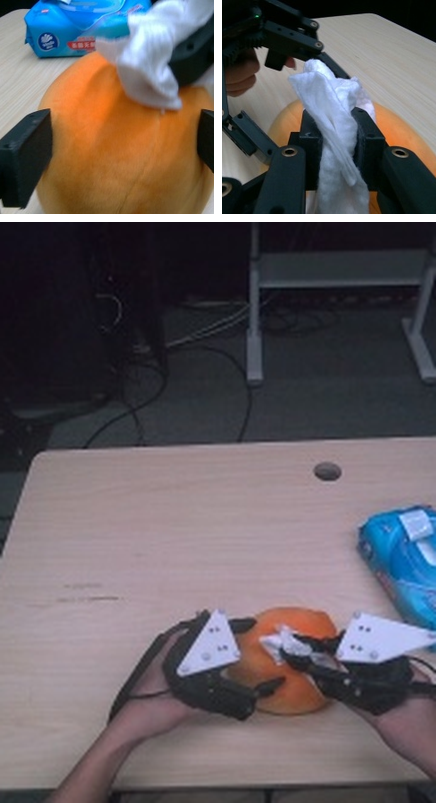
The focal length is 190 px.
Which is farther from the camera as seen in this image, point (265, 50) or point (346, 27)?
point (346, 27)

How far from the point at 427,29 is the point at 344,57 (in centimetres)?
142.3

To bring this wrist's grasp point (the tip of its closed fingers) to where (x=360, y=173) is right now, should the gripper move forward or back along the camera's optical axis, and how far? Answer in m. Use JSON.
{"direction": "back", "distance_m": 0.036}

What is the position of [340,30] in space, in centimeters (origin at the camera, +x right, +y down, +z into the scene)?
(2.8, -19.8, 50.6)

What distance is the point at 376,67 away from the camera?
388 millimetres

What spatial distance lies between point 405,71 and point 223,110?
0.360 m

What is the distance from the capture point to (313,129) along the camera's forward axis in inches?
3.12

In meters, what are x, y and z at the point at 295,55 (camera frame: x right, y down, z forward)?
(-0.029, -0.044, 0.164)

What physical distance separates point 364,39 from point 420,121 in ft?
0.898

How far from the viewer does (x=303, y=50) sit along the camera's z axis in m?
0.162

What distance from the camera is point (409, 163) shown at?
63 mm

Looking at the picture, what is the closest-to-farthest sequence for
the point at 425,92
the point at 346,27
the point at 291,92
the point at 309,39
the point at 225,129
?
1. the point at 225,129
2. the point at 309,39
3. the point at 291,92
4. the point at 425,92
5. the point at 346,27

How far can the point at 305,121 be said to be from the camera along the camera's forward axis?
0.085 m

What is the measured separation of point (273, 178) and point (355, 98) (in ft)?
0.177

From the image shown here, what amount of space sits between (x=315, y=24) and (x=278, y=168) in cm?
14.3

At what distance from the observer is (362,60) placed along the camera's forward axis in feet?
1.316

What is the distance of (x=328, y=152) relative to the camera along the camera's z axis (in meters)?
0.076

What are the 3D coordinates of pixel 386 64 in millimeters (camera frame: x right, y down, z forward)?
(115, -86, 401)

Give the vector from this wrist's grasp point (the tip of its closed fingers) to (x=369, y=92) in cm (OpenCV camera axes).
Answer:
(6.6, -3.1, 21.0)

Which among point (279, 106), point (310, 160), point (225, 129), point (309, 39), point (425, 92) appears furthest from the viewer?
point (425, 92)

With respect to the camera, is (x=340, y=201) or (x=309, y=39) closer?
(x=340, y=201)

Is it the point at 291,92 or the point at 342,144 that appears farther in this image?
the point at 291,92

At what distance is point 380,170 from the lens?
0.236ft

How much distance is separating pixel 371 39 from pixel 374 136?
1.504 feet

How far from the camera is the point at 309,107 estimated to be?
8.4 cm

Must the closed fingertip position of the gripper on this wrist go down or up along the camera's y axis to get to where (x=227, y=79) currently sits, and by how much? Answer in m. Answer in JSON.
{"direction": "up", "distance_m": 0.031}

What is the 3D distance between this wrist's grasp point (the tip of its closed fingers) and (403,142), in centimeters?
4.8
